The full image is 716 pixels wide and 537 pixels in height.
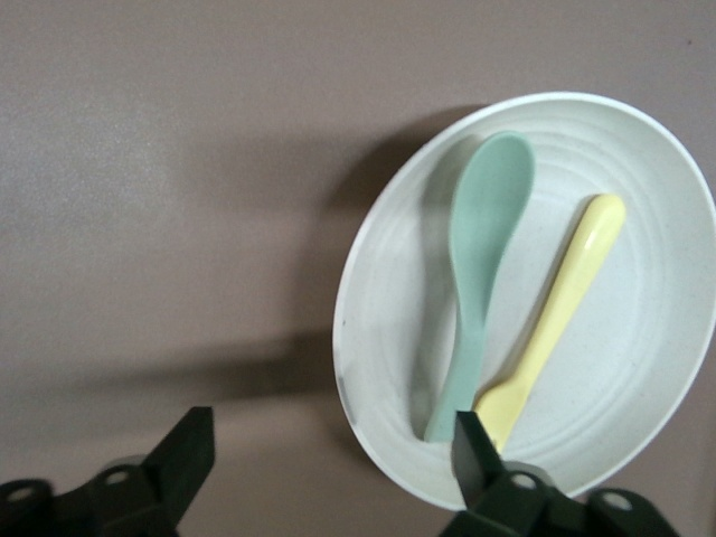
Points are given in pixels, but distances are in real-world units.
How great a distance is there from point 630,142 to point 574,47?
0.169 ft

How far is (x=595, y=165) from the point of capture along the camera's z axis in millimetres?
210

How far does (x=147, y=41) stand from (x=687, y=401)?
344 mm

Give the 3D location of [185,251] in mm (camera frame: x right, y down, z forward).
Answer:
(-72, -9, 176)

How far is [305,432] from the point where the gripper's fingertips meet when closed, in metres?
0.048

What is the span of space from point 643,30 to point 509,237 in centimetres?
12.3

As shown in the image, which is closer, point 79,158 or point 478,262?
point 79,158

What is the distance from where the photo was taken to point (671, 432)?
270mm

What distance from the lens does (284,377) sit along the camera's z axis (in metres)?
0.199

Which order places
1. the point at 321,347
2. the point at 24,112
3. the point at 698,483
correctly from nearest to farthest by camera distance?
the point at 24,112, the point at 321,347, the point at 698,483

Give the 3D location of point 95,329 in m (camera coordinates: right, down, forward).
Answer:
(-0.107, 0.023, 0.174)

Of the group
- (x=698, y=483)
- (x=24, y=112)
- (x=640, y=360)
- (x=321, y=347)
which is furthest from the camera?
(x=698, y=483)

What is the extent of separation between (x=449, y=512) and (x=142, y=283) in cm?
19.9

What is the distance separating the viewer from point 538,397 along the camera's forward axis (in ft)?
0.768

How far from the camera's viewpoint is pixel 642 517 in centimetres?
9.4

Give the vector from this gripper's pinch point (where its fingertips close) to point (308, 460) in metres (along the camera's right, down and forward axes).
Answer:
(-0.016, 0.029, 0.047)

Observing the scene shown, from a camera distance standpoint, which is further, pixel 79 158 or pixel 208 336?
pixel 208 336

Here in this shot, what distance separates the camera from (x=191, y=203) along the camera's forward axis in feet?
0.568

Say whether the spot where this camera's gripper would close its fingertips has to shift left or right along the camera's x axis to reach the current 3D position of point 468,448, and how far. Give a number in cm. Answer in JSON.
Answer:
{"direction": "right", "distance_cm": 4.3}

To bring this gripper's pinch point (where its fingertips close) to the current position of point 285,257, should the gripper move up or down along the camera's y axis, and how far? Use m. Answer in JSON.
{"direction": "up", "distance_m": 0.069}

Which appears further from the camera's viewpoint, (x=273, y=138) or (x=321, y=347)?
(x=321, y=347)

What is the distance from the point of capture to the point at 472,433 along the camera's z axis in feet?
0.439

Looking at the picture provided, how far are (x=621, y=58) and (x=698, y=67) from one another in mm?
47

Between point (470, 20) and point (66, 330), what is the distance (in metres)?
0.211

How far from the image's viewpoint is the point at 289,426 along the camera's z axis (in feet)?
0.671

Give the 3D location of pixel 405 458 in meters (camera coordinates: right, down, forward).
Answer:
(0.021, 0.089, 0.209)

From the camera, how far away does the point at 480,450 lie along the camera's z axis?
12.4 centimetres
